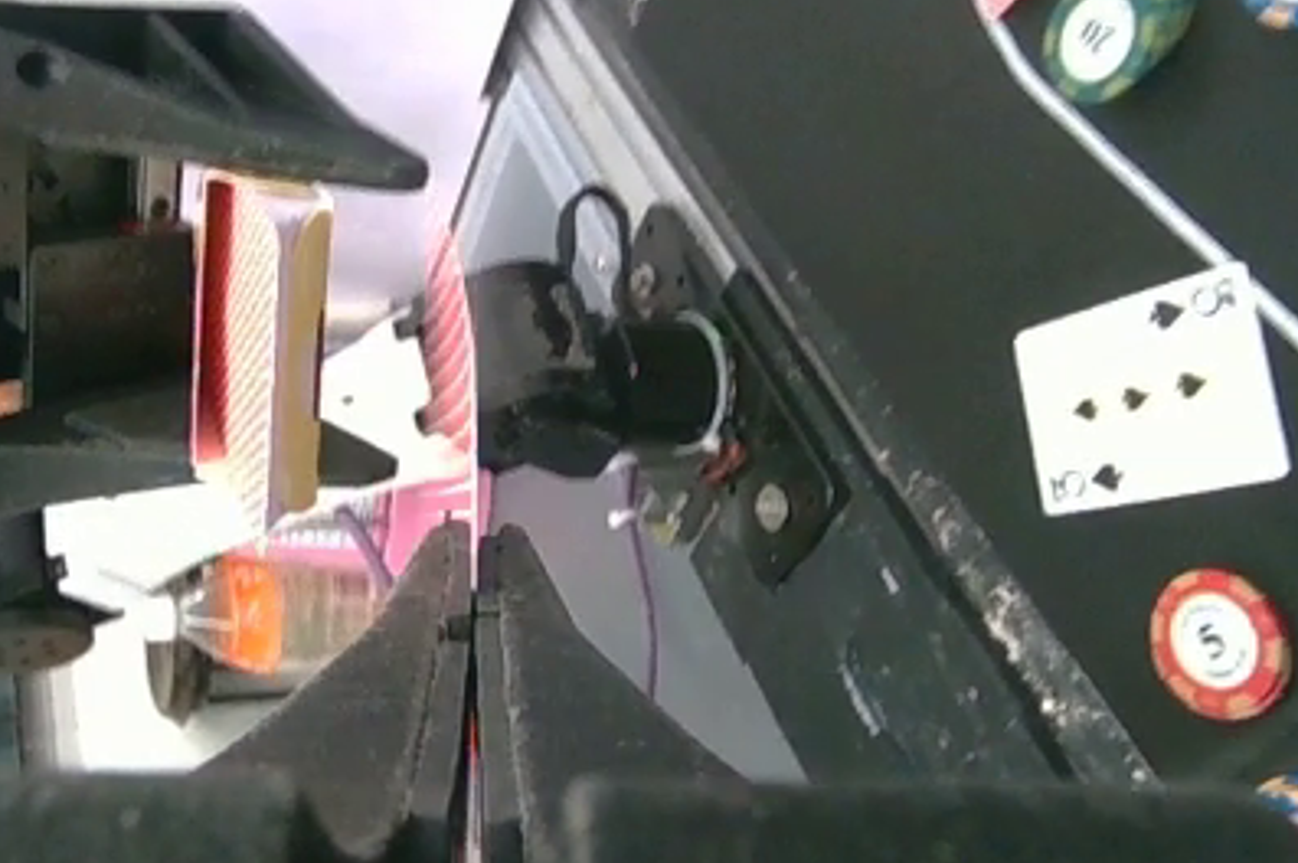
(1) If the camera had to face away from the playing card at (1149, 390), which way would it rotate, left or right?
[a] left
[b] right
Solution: a
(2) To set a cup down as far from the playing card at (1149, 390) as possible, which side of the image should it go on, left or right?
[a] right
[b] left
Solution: b
